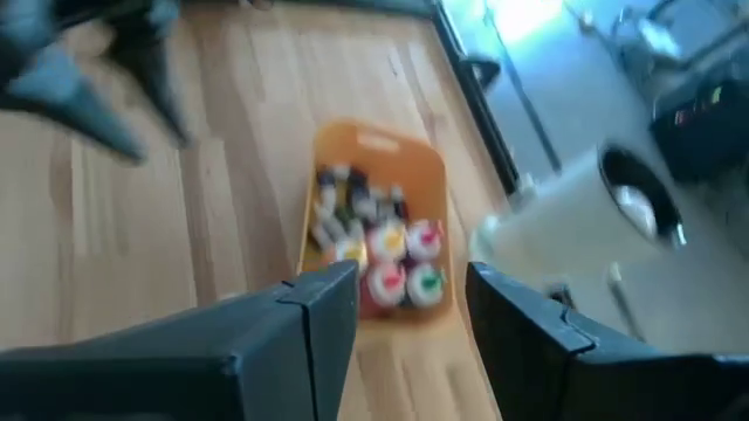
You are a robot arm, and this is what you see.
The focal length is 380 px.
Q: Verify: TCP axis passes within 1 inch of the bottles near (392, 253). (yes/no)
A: no
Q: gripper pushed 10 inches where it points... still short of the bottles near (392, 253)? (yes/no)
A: no
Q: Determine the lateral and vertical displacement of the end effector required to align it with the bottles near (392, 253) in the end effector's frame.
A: left by 0.1 inches, down by 3.5 inches
